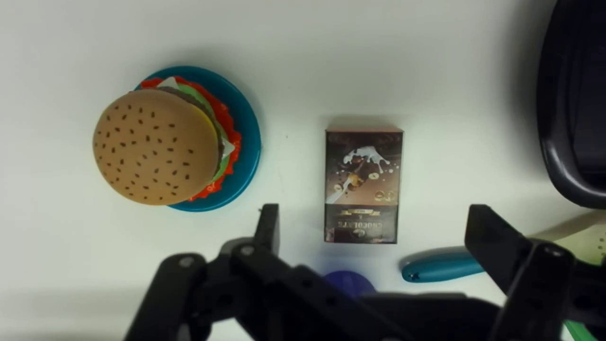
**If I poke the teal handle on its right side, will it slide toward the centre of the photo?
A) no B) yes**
B

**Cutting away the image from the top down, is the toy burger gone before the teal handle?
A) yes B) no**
A

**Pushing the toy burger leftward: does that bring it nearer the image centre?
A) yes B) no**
B

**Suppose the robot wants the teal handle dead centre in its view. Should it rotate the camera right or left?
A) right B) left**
A

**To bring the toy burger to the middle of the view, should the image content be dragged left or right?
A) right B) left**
A

